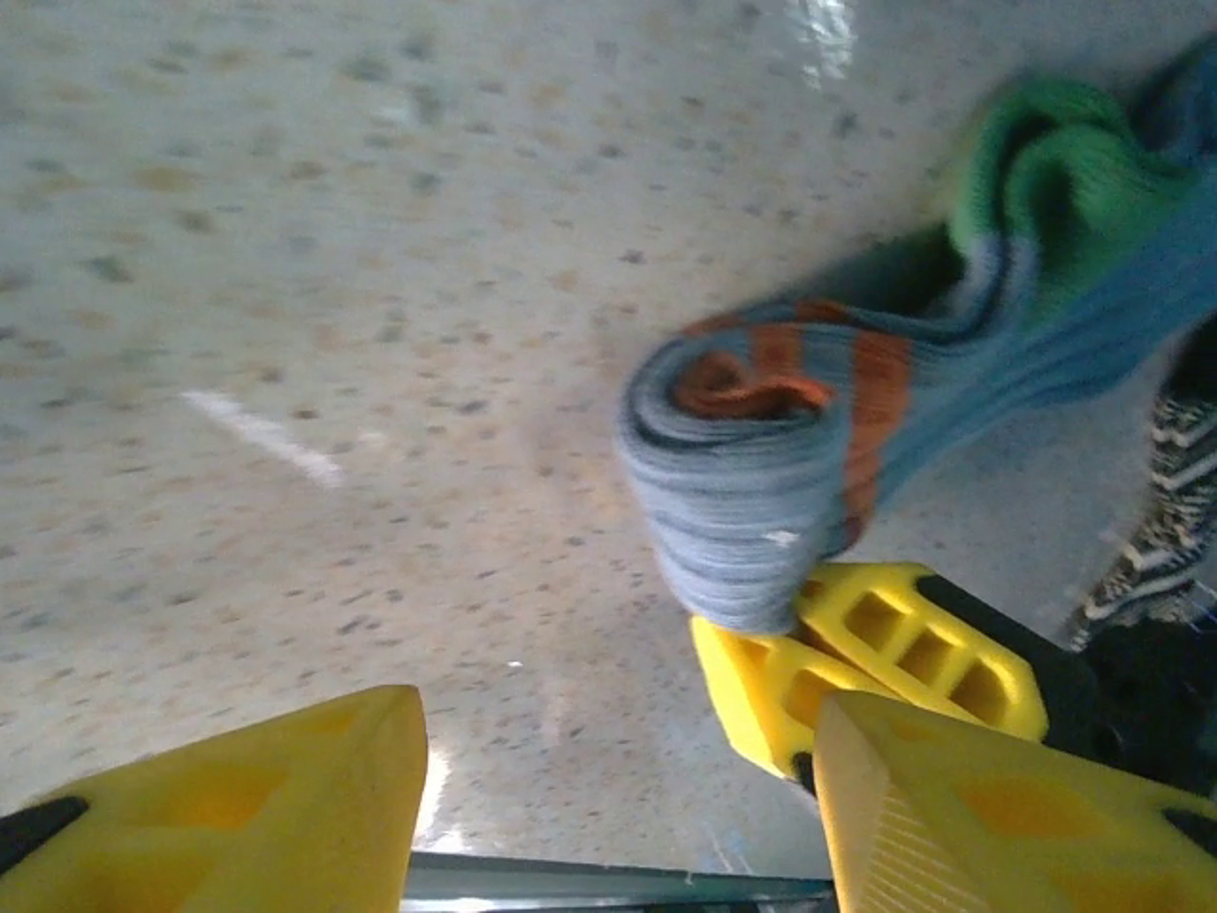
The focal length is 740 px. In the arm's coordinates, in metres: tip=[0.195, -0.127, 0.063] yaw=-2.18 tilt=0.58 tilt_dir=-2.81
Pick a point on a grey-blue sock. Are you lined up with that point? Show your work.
Grey-blue sock: pixel (761, 457)
Where the gripper would land: (470, 453)
Offset right in the image ≈ 0.040 m
Offset up in the image ≈ 0.006 m
Image right, in the arm's axes = (cos(yaw), sin(yaw)) = (cos(-2.18), sin(-2.18)) = (-0.572, -0.820)
Image up, in the arm's axes = (-sin(yaw), cos(yaw)) = (0.820, -0.572)
Move = offset right × image right + offset up × image up = 0.040 × (-0.572, -0.820) + 0.006 × (0.820, -0.572) = (-0.018, -0.036) m
Target = tip + move = (0.195, -0.127) + (-0.018, -0.036) = (0.177, -0.163) m
Length of the move = √((-0.018)² + (-0.036)²) = 0.040 m
Lined up (within 0.02 m)? 0.040 ≥ 0.02, so no
